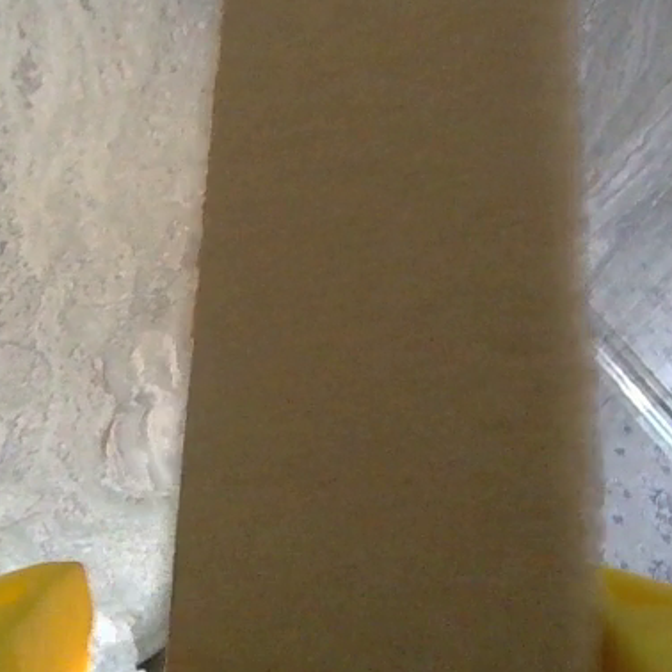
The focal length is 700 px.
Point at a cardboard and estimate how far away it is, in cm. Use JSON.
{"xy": [388, 553], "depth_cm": 6.5}
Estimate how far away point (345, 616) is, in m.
0.064
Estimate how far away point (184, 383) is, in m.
0.230
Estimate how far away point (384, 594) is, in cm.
6.4
